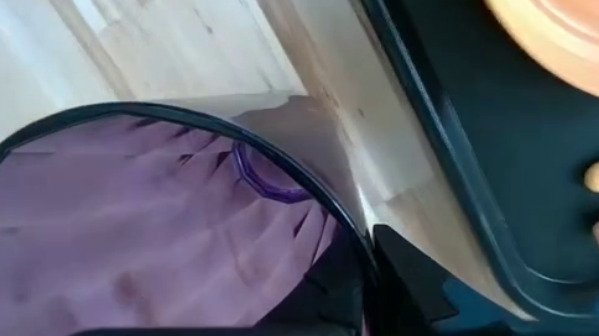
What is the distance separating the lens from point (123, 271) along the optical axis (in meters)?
0.133

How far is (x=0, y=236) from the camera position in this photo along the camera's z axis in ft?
0.324

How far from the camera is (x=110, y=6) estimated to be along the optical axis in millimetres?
228

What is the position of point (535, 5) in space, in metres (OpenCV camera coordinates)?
(0.119, -0.082, 0.194)

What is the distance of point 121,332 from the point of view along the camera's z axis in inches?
1.41

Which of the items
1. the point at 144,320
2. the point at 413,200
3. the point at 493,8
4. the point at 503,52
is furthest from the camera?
the point at 413,200

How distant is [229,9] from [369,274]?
0.185 meters

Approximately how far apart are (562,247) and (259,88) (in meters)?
0.217

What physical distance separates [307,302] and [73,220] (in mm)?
85

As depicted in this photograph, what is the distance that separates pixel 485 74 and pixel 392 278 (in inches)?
7.30

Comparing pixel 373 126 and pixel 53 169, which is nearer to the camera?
pixel 53 169

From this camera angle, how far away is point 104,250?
129 millimetres

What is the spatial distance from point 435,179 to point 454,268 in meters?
0.065

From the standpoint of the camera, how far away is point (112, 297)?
12.7cm

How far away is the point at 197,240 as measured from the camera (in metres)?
0.158

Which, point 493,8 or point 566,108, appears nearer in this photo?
point 493,8

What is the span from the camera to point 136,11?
0.227 m

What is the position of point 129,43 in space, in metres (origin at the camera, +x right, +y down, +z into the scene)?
(-0.095, -0.070, 0.232)

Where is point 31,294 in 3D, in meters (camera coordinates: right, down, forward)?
(-0.070, 0.033, 0.109)

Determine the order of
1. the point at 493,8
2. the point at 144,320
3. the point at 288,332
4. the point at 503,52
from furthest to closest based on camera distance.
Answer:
the point at 503,52, the point at 493,8, the point at 144,320, the point at 288,332

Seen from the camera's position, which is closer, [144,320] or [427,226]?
[144,320]

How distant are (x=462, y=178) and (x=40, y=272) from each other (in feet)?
0.648

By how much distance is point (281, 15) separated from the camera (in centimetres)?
22.3
